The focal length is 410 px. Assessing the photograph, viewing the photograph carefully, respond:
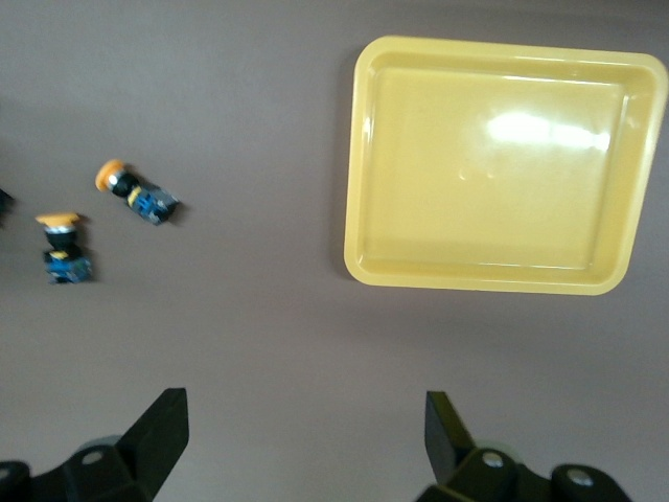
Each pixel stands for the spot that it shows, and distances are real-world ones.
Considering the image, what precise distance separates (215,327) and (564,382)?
45.8cm

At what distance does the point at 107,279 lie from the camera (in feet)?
1.61

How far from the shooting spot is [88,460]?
0.10 meters

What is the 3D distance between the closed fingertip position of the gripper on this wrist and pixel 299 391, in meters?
0.38

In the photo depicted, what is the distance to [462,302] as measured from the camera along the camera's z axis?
50.2cm

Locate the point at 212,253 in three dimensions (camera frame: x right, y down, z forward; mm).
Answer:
(-149, 1, 485)

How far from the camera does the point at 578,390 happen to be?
0.53 metres

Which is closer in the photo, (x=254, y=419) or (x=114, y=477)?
(x=114, y=477)

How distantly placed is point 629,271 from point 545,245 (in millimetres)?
115

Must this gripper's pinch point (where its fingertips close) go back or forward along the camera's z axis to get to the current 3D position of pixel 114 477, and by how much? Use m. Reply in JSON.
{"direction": "back", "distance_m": 0.065}

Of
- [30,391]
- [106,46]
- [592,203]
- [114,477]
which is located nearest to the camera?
[114,477]

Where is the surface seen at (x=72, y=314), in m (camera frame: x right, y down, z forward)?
(-0.330, 0.077, 0.500)

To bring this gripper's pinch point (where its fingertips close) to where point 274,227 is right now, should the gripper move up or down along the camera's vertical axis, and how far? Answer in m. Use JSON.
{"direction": "up", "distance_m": 0.089}

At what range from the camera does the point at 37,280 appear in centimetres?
48.9

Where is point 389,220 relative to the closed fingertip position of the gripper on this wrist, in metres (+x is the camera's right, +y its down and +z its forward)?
(0.072, -0.098, 0.314)

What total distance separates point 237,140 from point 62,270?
0.25 m

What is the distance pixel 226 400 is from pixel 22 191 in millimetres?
349

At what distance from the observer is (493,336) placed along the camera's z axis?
512 mm

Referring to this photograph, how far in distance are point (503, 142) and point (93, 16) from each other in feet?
1.53

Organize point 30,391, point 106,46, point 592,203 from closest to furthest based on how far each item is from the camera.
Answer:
1. point 106,46
2. point 592,203
3. point 30,391

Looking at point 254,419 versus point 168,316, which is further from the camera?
point 254,419

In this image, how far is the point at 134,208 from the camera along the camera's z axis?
17.36 inches

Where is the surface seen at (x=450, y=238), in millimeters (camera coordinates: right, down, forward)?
(135, -16, 483)

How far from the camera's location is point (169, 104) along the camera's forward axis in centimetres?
44.6

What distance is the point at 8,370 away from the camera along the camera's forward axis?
20.30 inches

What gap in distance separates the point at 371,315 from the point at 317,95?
0.873 feet
